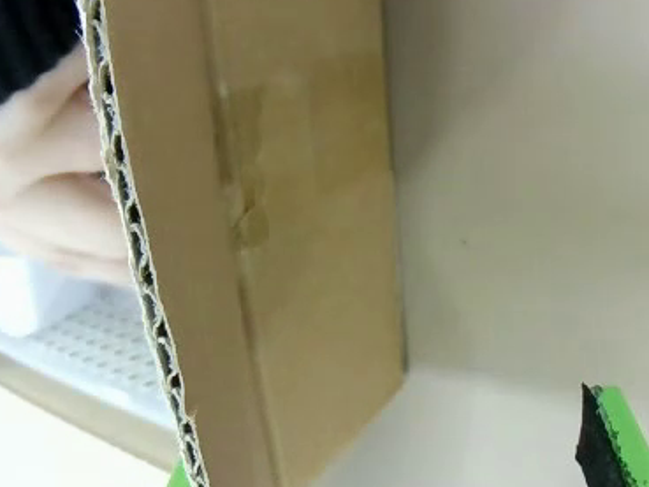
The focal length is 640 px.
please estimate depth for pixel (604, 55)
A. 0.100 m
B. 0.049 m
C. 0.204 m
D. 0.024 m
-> C. 0.204 m
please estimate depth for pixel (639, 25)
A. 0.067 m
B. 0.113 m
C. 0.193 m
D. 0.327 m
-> C. 0.193 m
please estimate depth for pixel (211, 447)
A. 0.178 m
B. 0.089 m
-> A. 0.178 m
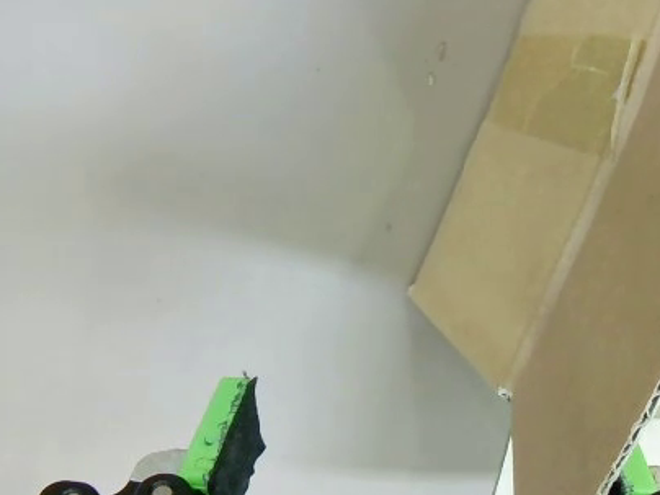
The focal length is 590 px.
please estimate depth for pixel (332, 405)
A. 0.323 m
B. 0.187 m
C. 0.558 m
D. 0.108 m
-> A. 0.323 m
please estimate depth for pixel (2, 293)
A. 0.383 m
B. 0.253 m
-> B. 0.253 m
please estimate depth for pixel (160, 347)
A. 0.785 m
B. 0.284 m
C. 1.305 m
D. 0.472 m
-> B. 0.284 m
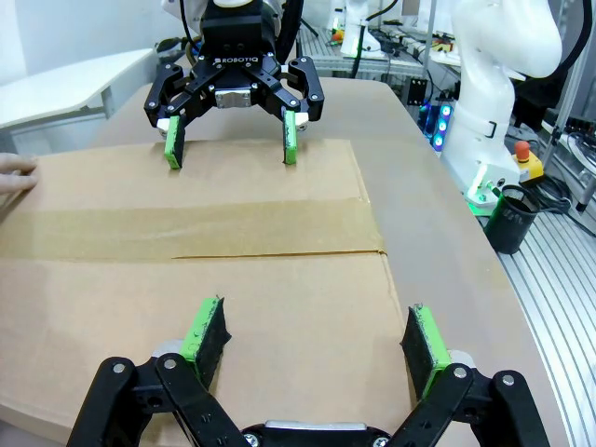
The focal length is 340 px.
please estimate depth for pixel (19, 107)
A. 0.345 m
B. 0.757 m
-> B. 0.757 m
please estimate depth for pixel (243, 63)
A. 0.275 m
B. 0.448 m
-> A. 0.275 m
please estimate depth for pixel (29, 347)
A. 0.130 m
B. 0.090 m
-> A. 0.130 m
